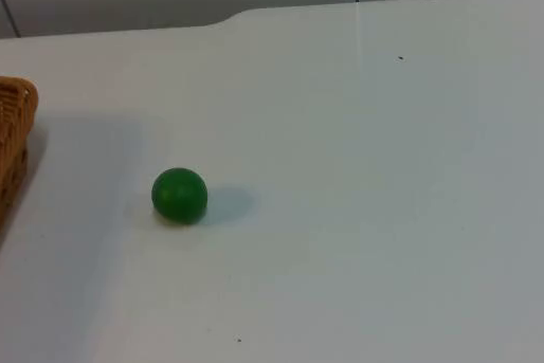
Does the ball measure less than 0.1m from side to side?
yep

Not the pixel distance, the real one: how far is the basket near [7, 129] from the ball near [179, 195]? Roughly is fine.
0.14m

